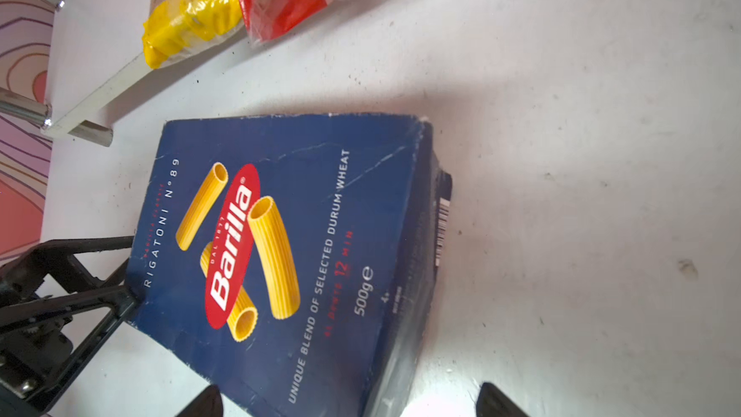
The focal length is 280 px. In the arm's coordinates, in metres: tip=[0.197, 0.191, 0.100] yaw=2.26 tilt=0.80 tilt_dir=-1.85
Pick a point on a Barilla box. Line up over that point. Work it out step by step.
Barilla box: pixel (283, 264)
Going straight down, the gripper lands at: (365, 383)
Offset right in the picture ≈ -0.044 m
Offset up in the picture ≈ 0.045 m
Picture right, in the arm's axes = (cos(yaw), sin(yaw)) = (cos(2.26), sin(2.26)) = (-0.636, 0.772)
Picture up, in the arm's axes = (-sin(yaw), cos(yaw)) = (-0.772, -0.636)
Move = offset right × picture right + offset up × picture up = -0.044 × (-0.636, 0.772) + 0.045 × (-0.772, -0.636) = (-0.007, -0.063) m
Target = tip + move = (0.197, 0.191) + (-0.007, -0.063) = (0.190, 0.128) m
Distance to move = √((-0.007)² + (-0.063)²) = 0.063 m
Lined up to begin with (within 0.02 m)? 0.063 ≥ 0.02, so no
